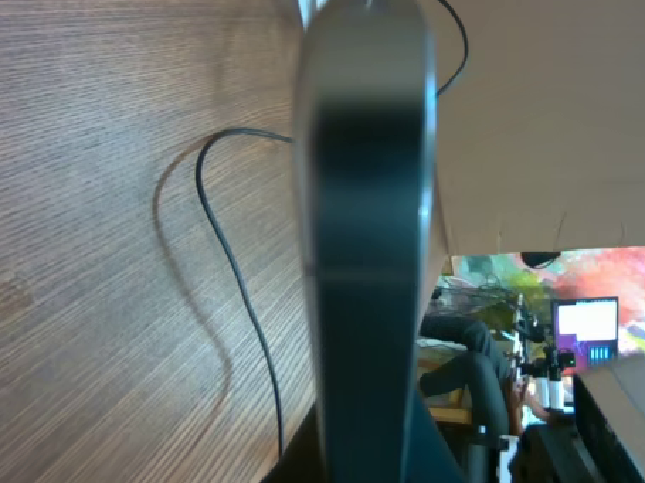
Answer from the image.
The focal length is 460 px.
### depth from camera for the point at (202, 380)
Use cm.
It's roughly 32.5 cm from the lens.

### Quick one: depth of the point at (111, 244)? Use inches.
About 10.5 in.

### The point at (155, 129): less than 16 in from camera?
Yes.

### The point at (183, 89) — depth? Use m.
Roughly 0.318 m from the viewpoint.

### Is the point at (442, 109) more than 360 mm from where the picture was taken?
Yes.

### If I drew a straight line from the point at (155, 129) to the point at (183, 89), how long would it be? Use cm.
It comes to 4.0 cm.

